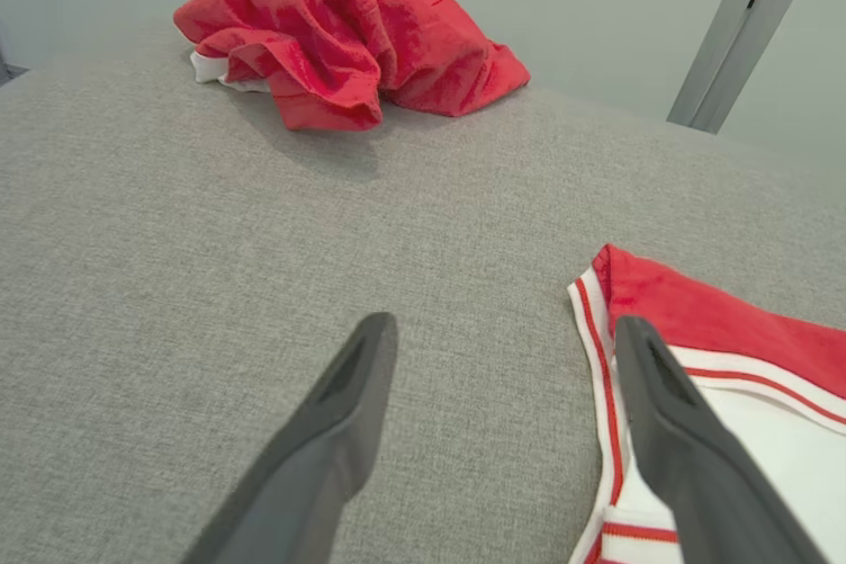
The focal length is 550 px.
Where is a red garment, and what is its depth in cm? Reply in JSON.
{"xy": [341, 26], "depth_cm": 26.6}
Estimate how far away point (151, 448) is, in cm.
17.7
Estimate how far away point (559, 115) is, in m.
0.393
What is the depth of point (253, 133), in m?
0.298
